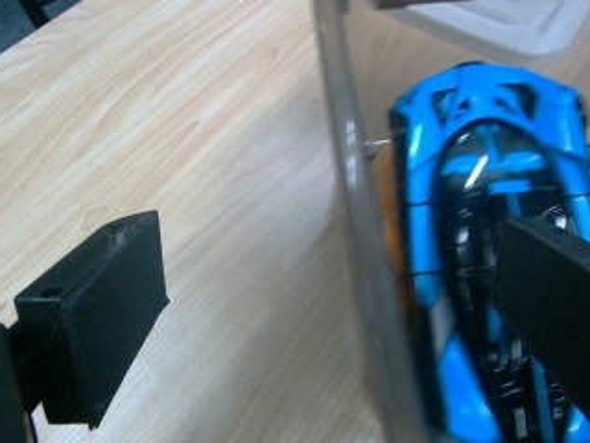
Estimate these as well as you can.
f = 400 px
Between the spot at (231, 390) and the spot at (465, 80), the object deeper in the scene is the spot at (231, 390).
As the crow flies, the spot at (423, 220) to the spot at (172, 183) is 185 millimetres.
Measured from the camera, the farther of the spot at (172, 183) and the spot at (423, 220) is the spot at (172, 183).
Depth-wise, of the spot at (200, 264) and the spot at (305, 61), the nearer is the spot at (200, 264).
